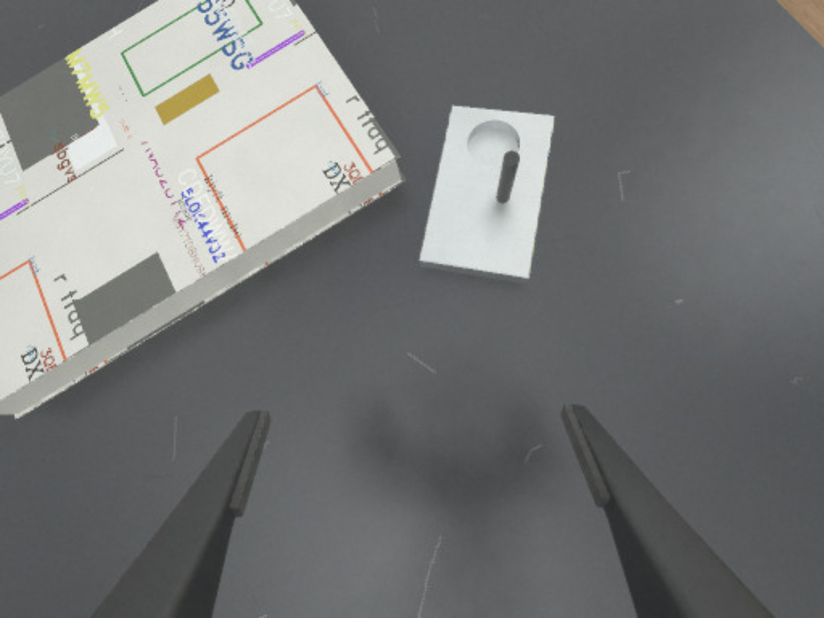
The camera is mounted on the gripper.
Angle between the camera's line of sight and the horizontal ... 77 deg
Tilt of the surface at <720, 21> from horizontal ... 0 deg
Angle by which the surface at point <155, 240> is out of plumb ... 90 deg
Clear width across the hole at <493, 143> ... 0.023 m
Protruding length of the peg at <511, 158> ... 0.030 m
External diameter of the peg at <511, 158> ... 0.006 m
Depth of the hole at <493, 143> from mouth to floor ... 0.006 m
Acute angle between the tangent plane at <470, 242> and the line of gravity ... 90 deg
